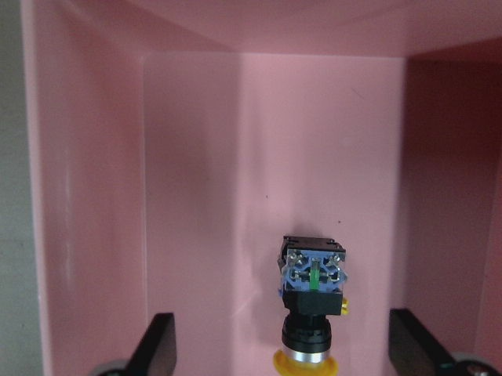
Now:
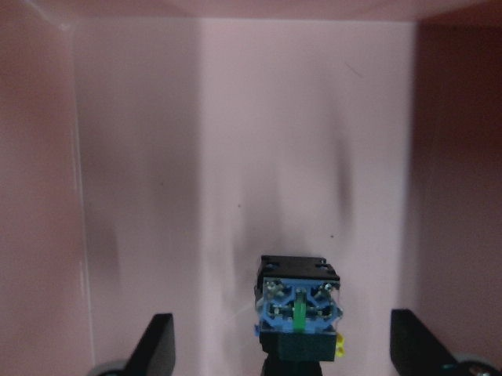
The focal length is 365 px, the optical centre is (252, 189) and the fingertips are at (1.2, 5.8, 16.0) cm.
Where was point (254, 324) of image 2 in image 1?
[277, 289]
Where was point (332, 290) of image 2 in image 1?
[340, 261]
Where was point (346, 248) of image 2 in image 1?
[350, 232]
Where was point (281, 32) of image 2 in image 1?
[303, 64]
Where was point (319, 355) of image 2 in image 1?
[329, 310]
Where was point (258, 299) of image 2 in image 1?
[282, 266]
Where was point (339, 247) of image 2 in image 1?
[344, 231]
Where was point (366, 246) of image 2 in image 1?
[366, 230]
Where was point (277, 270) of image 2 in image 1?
[297, 245]
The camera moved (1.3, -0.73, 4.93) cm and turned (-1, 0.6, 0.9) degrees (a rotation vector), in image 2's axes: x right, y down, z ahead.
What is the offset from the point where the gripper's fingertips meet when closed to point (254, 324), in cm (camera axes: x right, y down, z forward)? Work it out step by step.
Same point in image 1: (277, 289)
Lens distortion: small
Corrected for the turn = (277, 289) rotated by (1, -0.6, -0.9) degrees = (275, 282)
Disparity in y = 282 - 324 = -42 px
Pixels from centre = 282 - 189 = 93 px
Depth = (focal length · move down - pixels from centre · move ahead) / disparity = (365 · (-0.73) - 93 · 4.93) / (-42) = (-266.45 - 458.49) / (-42) = -724.94 / (-42) = 17.3 cm
Right of the camera = (x - centre x) · depth / focal length = (254 - 252) · 17.3 / 365 = 0.1 cm
Down from the camera = (y - centre y) · depth / focal length = (324 - 189) · 17.3 / 365 = 6.4 cm
Offset = (right, down, depth) - fingertips = (0.1, 6.4, 17.3) - (1.2, 5.8, 16.0) = (-1.1, 0.6, 1.3) cm
Between the fingers? maybe
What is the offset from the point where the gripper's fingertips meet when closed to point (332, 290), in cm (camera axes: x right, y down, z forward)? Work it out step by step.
Same point in image 1: (340, 261)
Lens distortion: small
Corrected for the turn = (340, 261) rotated by (1, -0.6, -0.9) degrees = (337, 253)
Disparity in y = 253 - 290 = -37 px
Pixels from centre = 253 - 189 = 64 px
Depth = (focal length · move down - pixels from centre · move ahead) / disparity = (365 · (-0.73) - 64 · 4.93) / (-37) = (-266.45 - 315.52) / (-37) = -581.97 / (-37) = 15.7 cm
Right of the camera = (x - centre x) · depth / focal length = (332 - 252) · 15.7 / 365 = 3.4 cm
Down from the camera = (y - centre y) · depth / focal length = (290 - 189) · 15.7 / 365 = 4.3 cm
Offset = (right, down, depth) - fingertips = (3.4, 4.3, 15.7) - (1.2, 5.8, 16.0) = (2.2, -1.5, -0.3) cm
Between the fingers? maybe
